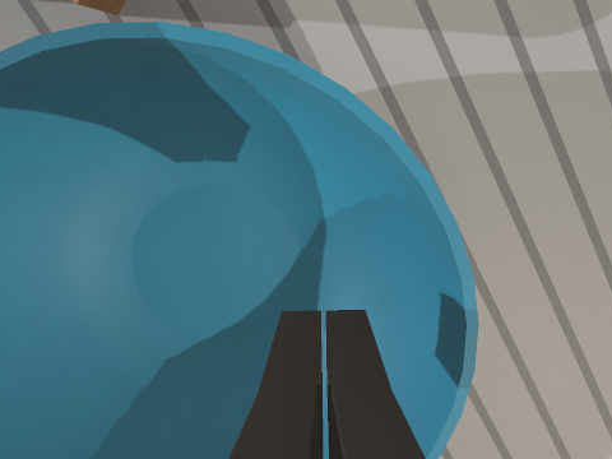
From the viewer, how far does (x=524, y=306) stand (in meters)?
0.183

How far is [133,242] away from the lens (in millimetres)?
176

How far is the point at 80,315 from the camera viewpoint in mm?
176

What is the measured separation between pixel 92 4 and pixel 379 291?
0.120 metres

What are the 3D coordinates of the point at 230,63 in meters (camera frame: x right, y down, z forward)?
(-0.018, -0.039, 0.116)

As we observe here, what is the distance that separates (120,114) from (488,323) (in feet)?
0.483

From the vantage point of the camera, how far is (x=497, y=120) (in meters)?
0.163

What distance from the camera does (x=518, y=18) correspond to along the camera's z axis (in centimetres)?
15.3

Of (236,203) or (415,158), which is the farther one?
(236,203)

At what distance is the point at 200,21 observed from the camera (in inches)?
6.19

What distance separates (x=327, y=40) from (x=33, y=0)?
92 millimetres

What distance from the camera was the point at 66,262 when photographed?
17.0cm

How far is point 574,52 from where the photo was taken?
0.511 ft

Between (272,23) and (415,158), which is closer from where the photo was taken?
(415,158)

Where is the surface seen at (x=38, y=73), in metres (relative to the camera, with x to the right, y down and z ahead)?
(-0.061, -0.035, 0.114)

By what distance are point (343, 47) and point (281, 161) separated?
0.136 feet

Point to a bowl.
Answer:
(165,246)
